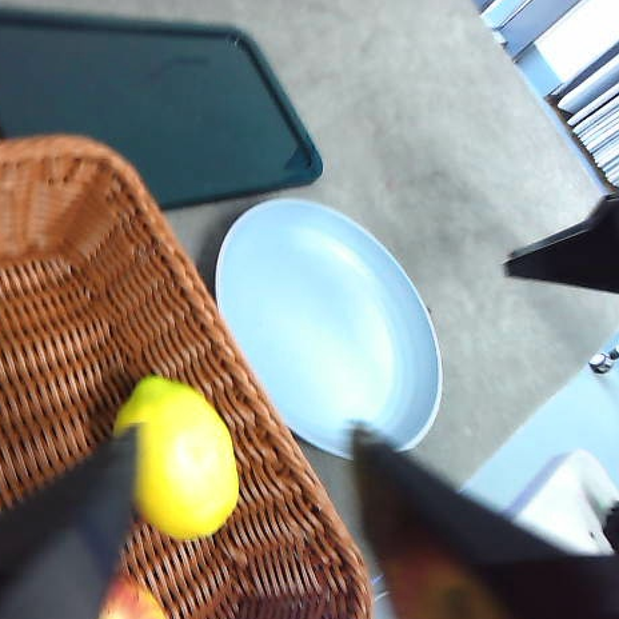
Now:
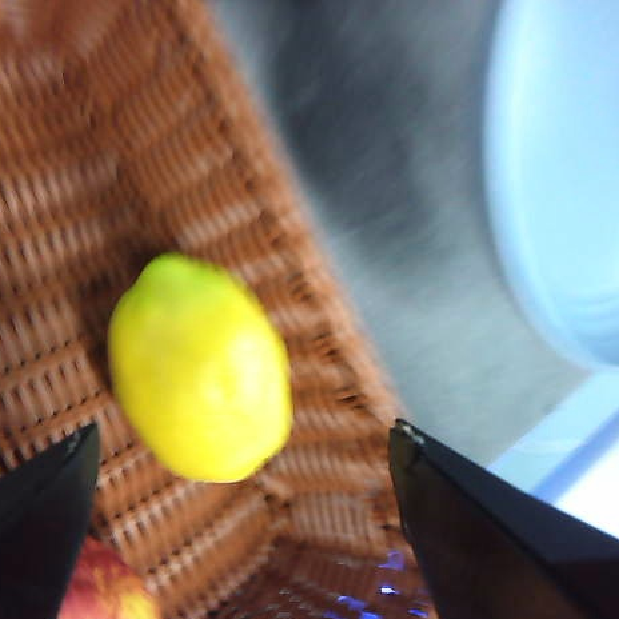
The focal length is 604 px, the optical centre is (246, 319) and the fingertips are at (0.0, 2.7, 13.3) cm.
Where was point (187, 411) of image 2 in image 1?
[172, 474]
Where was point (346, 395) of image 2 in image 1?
[281, 466]
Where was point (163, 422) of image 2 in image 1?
[154, 483]
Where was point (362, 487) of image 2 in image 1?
[301, 538]
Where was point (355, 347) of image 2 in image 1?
[282, 430]
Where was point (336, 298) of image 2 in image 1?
[266, 399]
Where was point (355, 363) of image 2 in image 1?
[285, 441]
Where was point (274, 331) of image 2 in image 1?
[225, 425]
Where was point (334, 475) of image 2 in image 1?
[279, 534]
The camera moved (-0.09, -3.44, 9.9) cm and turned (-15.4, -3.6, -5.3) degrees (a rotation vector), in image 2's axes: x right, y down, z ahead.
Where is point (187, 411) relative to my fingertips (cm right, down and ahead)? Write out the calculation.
Match in image 1: (172, 474)
Lens distortion: small
Without the rotation = (172, 474) rotated by (15.4, 3.6, 5.3) degrees = (206, 303)
Parallax in y = 303 - 411 = -108 px
Pixels from centre = 303 - 319 = -16 px
Depth = (focal length · move down - pixels from centre · move ahead) / parallax = (604 · (-3.44) - (-16) · 9.9) / (-108) = (-2077.76 - (-158.4)) / (-108) = -1919.36 / (-108) = 17.8 cm
Right of the camera = (x - centre x) · depth / focal length = (187 - 246) · 17.8 / 604 = -1.7 cm
Down from the camera = (y - centre y) · depth / focal length = (411 - 319) · 17.8 / 604 = 2.7 cm
From the fingertips = (right, down, depth) - fingertips = (-1.7, 2.7, 17.8) - (0.0, 2.7, 13.3) = (-1.7, 0.0, 4.5) cm
Between the fingers? no
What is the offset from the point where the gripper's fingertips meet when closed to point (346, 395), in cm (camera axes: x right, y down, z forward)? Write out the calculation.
Match in image 1: (281, 466)
Lens distortion: small
Without the rotation = (281, 466) rotated by (15.4, 3.6, 5.3) degrees = (312, 306)
Parallax in y = 306 - 395 = -89 px
Pixels from centre = 306 - 319 = -13 px
Depth = (focal length · move down - pixels from centre · move ahead) / parallax = (604 · (-3.44) - (-13) · 9.9) / (-89) = (-2077.76 - (-128.7)) / (-89) = -1949.06 / (-89) = 21.9 cm
Right of the camera = (x - centre x) · depth / focal length = (346 - 246) · 21.9 / 604 = 3.6 cm
Down from the camera = (y - centre y) · depth / focal length = (395 - 319) · 21.9 / 604 = 2.8 cm
From the fingertips = (right, down, depth) - fingertips = (3.6, 2.8, 21.9) - (0.0, 2.7, 13.3) = (3.6, 0.1, 8.6) cm
Between the fingers? no
